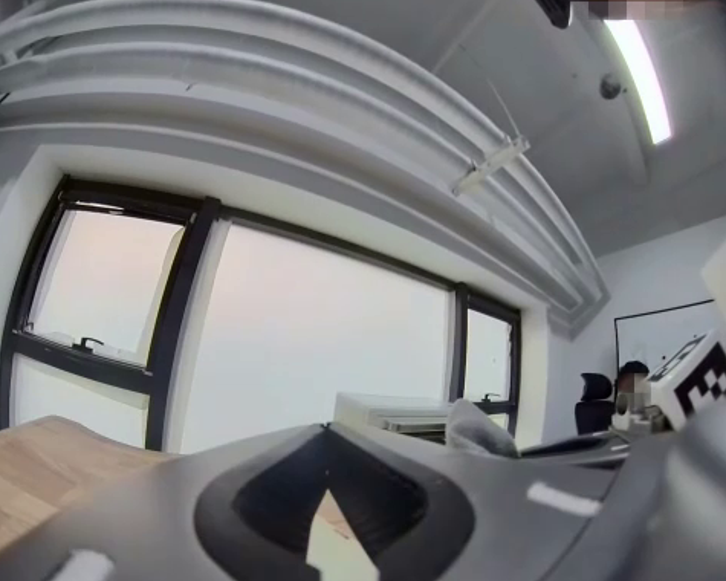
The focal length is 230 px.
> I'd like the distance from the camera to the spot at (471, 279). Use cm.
approx. 159.9 centimetres
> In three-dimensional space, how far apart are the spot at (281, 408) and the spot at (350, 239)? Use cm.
approx. 95.2 centimetres
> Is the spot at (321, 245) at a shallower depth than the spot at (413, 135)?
no
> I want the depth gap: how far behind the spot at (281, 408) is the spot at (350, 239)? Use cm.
approx. 34.3 centimetres
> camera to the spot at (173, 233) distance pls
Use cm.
approx. 86.3 centimetres
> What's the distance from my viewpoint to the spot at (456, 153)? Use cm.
approx. 94.9 centimetres
